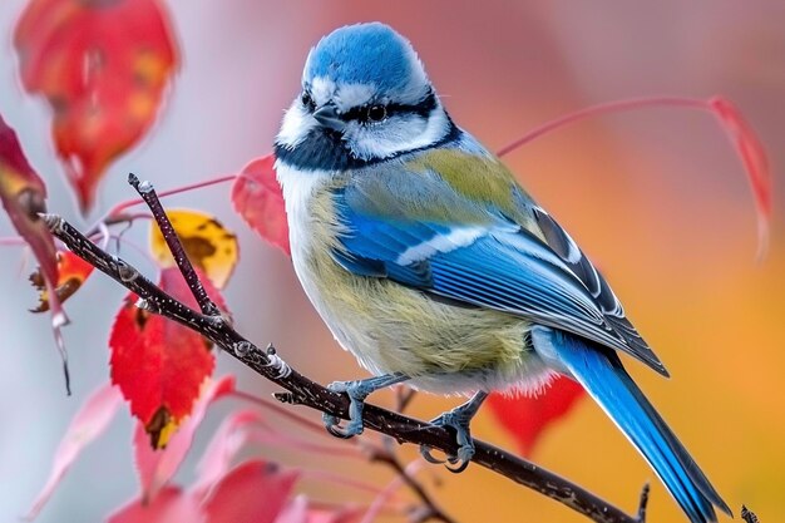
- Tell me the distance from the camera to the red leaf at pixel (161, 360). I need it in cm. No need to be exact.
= 30
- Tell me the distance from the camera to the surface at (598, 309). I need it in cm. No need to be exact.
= 34
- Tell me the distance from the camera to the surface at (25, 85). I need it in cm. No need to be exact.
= 31
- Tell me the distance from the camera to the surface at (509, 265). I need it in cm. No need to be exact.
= 35
